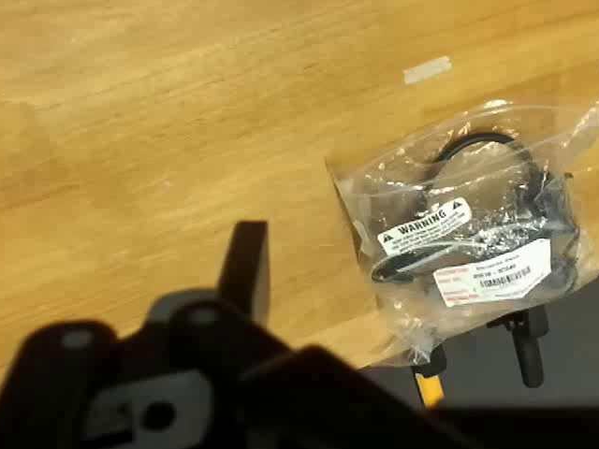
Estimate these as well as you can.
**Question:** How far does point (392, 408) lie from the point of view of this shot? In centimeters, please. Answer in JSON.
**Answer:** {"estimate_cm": 8.8}

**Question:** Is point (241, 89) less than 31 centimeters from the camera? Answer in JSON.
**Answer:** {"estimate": false}

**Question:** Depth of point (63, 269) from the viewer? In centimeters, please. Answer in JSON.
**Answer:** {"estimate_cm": 55.9}

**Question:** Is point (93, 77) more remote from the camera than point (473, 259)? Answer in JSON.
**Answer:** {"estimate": false}

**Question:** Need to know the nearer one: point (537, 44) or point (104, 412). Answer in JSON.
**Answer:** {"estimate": "point (104, 412)"}

